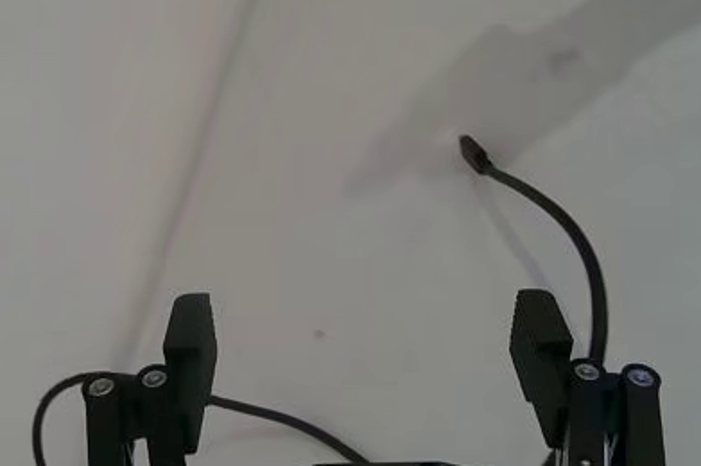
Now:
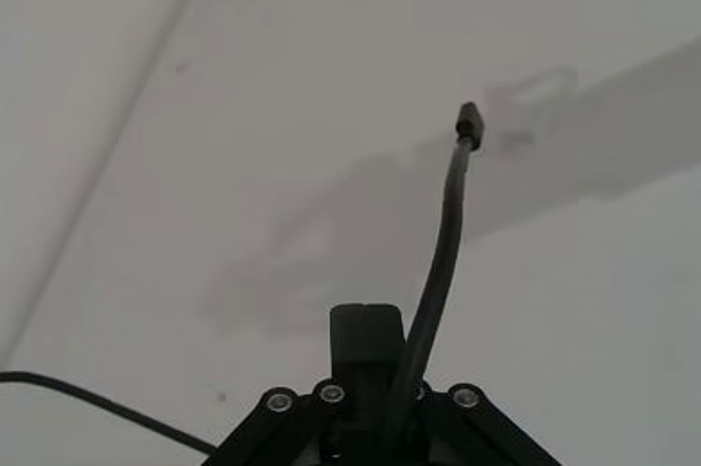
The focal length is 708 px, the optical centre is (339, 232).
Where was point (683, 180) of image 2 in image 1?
out of view
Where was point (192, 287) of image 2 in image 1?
[281, 246]
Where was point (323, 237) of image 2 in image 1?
[391, 180]
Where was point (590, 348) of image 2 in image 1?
[644, 224]
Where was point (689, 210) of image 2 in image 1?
out of view
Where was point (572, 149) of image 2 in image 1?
[612, 57]
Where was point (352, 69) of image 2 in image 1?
[401, 33]
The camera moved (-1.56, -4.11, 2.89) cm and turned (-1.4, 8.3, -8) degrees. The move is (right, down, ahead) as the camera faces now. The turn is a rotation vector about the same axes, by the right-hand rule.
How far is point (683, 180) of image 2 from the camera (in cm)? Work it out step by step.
Same point in image 1: out of view, so can't triangulate
Depth by eye ≈ 30.7 cm
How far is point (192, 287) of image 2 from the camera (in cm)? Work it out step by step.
Same point in image 1: (281, 246)
Lens distortion: small
With the camera's turn undone = (281, 246) rotated by (1.4, -8.3, 8) degrees = (176, 213)
Parallax in y = 213 − 287 = -74 px
Pixels from centre = 213 − 232 = -19 px
Depth = (focal length × move down − pixels from centre × move ahead) ÷ parallax = (708 × (-4.11) − (-19) × 2.89) ÷ (-74) = (-2909.88 − (-54.91)) ÷ (-74) = -2854.97 ÷ (-74) = 38.6 cm
